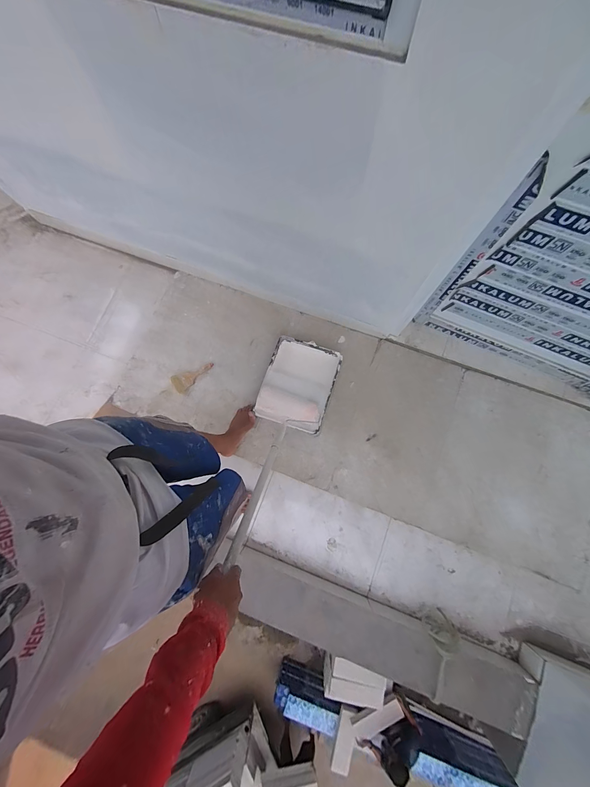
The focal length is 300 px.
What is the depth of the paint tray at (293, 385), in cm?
123.6
